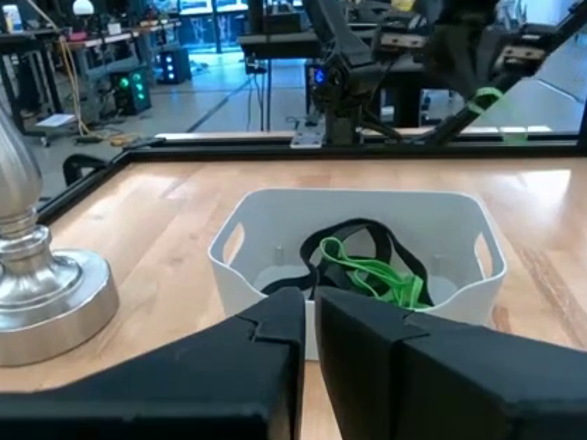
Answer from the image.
If I'm looking through this camera, how far away is the point at 120,356 (centimeters)?
Answer: Approximately 34.6 centimetres.
The point at 382,357 is how far from the camera (centimeters)?
Answer: The point at 382,357 sits about 6.9 centimetres away.
Work out which of the point at 92,79 and the point at 413,94 is closer to the camera.
Answer: The point at 413,94 is nearer.
What depth does the camera see the point at 118,399 at (centimeters)?
Answer: The depth is 4.0 centimetres.
The point at 335,242 to the point at 92,63, how far (centimeters)?
Answer: Roughly 425.4 centimetres.
Is the point at 92,63 at a shallower depth than the point at 335,242?
Answer: no
